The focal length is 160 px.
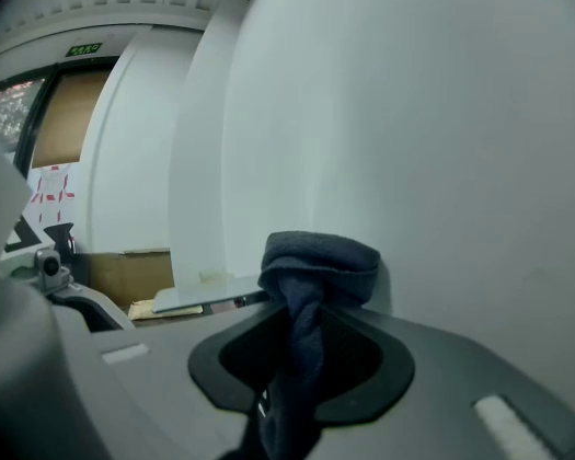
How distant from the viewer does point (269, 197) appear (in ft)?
0.811

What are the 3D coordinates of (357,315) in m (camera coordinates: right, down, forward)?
(0.036, 0.045, 0.076)

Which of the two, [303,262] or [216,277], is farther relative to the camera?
[216,277]

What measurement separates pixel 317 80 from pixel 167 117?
1.018 metres

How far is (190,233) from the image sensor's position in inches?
21.53

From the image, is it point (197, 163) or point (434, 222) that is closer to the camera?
point (434, 222)

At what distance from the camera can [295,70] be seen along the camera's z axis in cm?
17.5

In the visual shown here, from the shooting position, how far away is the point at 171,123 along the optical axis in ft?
2.380

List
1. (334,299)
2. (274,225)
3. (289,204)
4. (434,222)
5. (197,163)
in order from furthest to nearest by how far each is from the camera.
(197,163) > (274,225) > (289,204) > (334,299) > (434,222)

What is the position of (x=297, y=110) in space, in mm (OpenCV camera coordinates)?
(9, -149, 177)

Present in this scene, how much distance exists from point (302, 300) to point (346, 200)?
0.265 ft

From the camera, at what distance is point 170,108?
714mm

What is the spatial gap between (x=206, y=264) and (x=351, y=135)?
60.3 centimetres

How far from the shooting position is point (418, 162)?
0.073 metres

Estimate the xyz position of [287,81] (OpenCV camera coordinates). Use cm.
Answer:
(-0.5, -21.8, 19.3)

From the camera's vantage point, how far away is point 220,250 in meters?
0.591

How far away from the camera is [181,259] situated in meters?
0.532

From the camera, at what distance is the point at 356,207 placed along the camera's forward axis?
11.6 cm

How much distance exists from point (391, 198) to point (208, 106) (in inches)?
30.81

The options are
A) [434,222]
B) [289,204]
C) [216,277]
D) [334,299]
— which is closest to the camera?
[434,222]

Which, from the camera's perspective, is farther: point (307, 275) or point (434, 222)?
point (307, 275)

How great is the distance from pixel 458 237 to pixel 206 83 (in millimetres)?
922

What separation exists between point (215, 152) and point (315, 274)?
2.138 feet
